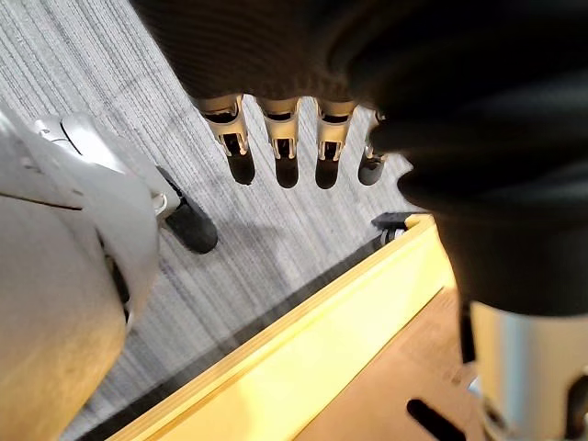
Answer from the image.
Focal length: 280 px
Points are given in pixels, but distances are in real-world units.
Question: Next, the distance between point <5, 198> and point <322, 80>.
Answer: 12.2 centimeters

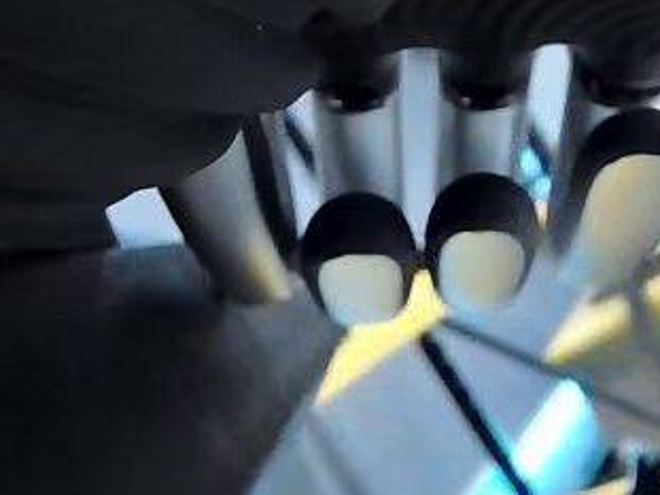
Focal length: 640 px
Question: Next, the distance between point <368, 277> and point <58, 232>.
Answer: 5.1 centimeters

